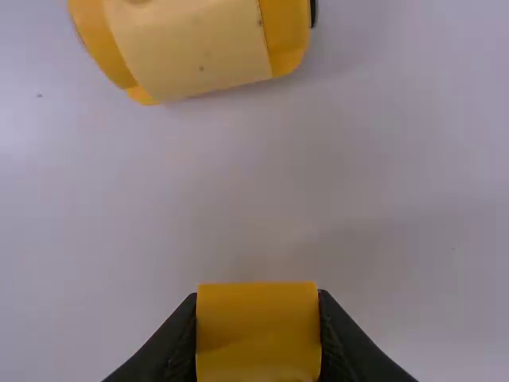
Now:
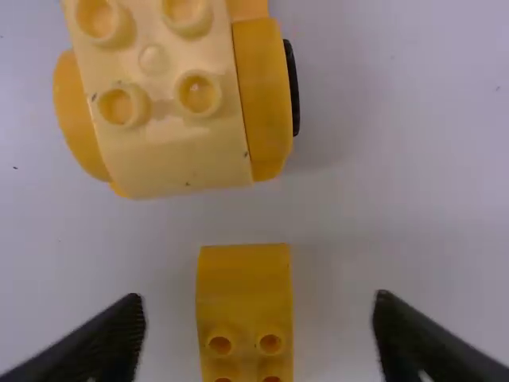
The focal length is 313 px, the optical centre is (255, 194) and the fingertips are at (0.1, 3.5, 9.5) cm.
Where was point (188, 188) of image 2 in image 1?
[204, 76]
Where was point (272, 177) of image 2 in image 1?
[291, 69]
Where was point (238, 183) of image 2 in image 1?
[253, 68]
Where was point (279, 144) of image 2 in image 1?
[295, 22]
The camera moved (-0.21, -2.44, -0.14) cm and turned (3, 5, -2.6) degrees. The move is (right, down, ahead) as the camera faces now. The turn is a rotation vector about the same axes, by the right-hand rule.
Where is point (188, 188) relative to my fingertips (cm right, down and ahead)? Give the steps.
In image 1: (204, 76)
Lens distortion: small
Without the rotation = (204, 76) rotated by (-3, -5, 2.6) degrees = (182, 90)
Parallax in y = 90 - 188 = -98 px
Pixels from centre = 90 - 194 = -104 px
Depth = (focal length * move down - pixels from centre * move ahead) / parallax = (313 * (-2.44) - (-104) * (-0.14)) / (-98) = (-763.72 - 14.56) / (-98) = -778.28 / (-98) = 7.9 cm
Right of the camera = (x - centre x) * depth / focal length = (188 - 255) * 7.9 / 313 = -1.7 cm
Down from the camera = (y - centre y) * depth / focal length = (188 - 194) * 7.9 / 313 = -0.2 cm
Offset = (right, down, depth) - fingertips = (-1.7, -0.2, 7.9) - (0.1, 3.5, 9.5) = (-1.8, -3.7, -1.6) cm
Between the fingers? no
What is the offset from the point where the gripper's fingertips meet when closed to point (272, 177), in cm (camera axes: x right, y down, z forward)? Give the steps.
In image 1: (291, 69)
Lens distortion: small
Without the rotation = (291, 69) rotated by (-3, -5, 2.6) degrees = (268, 90)
Parallax in y = 90 - 177 = -87 px
Pixels from centre = 90 - 194 = -104 px
Depth = (focal length * move down - pixels from centre * move ahead) / parallax = (313 * (-2.44) - (-104) * (-0.14)) / (-87) = (-763.72 - 14.56) / (-87) = -778.28 / (-87) = 8.9 cm
Right of the camera = (x - centre x) * depth / focal length = (272 - 255) * 8.9 / 313 = 0.5 cm
Down from the camera = (y - centre y) * depth / focal length = (177 - 194) * 8.9 / 313 = -0.5 cm
Offset = (right, down, depth) - fingertips = (0.5, -0.5, 8.9) - (0.1, 3.5, 9.5) = (0.4, -4.0, -0.6) cm
Between the fingers? no
